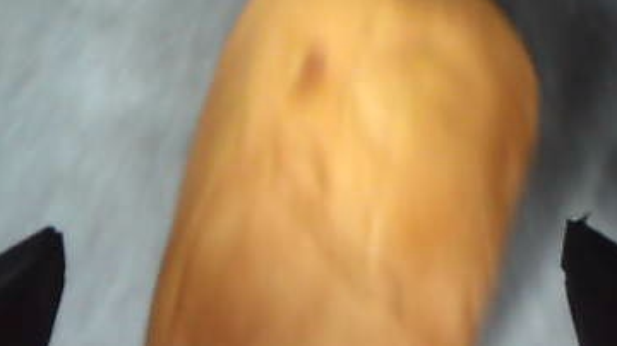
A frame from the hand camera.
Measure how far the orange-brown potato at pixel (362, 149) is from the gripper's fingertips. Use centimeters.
3.5
